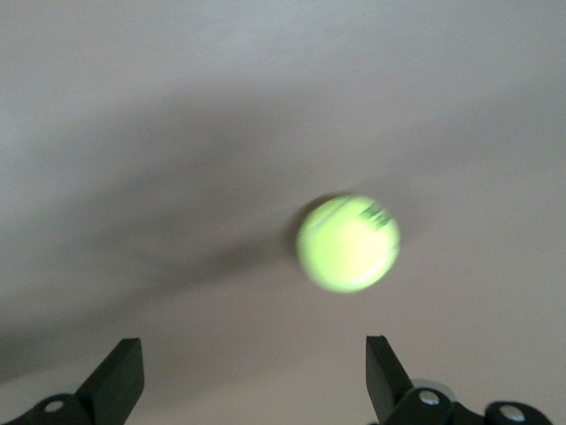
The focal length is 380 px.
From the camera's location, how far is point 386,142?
11.48 inches

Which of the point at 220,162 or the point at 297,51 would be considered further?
the point at 220,162

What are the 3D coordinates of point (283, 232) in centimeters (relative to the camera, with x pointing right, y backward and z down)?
(0.0, -31.1, 1.6)

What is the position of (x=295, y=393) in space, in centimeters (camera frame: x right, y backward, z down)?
(1.3, -37.6, 17.8)

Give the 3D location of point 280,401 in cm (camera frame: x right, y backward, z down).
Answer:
(-0.3, -37.8, 18.8)

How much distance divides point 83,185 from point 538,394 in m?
0.488

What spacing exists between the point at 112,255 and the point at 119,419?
199mm

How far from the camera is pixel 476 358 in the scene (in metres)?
0.380

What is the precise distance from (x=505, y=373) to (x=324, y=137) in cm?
31.5

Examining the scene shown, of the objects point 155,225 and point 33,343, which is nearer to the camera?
point 155,225

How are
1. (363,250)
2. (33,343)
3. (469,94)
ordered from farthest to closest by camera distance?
(33,343) → (469,94) → (363,250)

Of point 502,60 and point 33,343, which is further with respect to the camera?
point 33,343

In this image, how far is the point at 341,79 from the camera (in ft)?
0.889

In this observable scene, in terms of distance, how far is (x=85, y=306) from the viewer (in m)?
0.319

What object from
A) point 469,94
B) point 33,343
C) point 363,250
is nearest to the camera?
point 363,250

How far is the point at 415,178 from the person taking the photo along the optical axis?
30.4 centimetres

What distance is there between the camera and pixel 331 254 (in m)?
0.264

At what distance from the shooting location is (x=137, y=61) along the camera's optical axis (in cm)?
25.5

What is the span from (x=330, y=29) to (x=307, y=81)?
3.7 centimetres

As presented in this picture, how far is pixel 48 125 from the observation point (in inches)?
10.42

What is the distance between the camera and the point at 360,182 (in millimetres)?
302

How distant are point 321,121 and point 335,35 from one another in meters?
0.059

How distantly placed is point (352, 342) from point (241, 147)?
209mm
